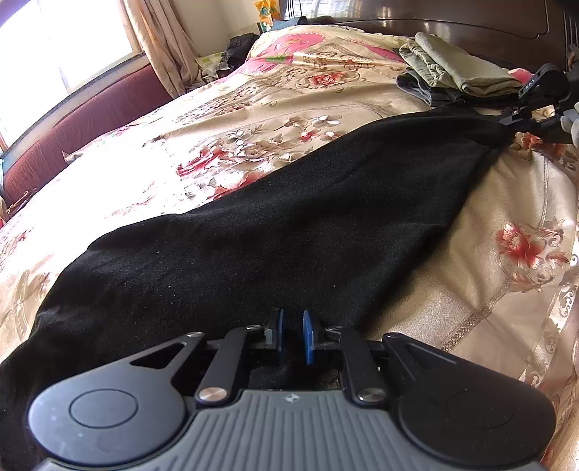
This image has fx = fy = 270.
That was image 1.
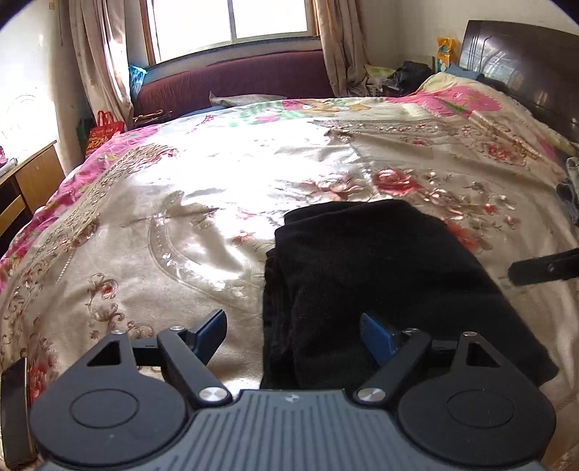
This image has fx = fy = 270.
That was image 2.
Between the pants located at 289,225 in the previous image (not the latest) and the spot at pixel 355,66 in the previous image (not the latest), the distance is 70.7 cm.
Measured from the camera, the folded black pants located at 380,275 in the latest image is 20.3 cm away.
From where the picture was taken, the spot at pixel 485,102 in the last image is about 71.6 cm away.
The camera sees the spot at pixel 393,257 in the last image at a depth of 21.9 cm.
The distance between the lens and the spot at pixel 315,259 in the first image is 18.3 cm.
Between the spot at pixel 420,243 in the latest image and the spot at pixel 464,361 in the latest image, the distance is 18.7 cm.
